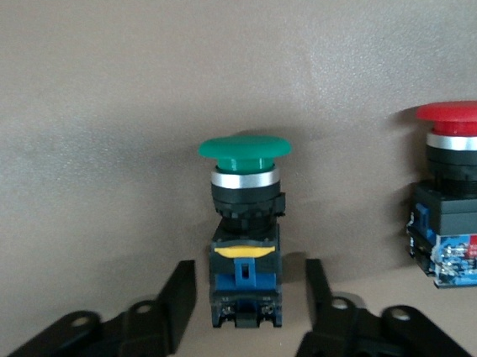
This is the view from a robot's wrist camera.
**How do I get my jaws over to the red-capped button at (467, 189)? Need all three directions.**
Right: 9.2 centimetres, then up: 4.9 centimetres, then back: 2.5 centimetres

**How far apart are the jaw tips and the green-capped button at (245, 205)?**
About 5.2 centimetres

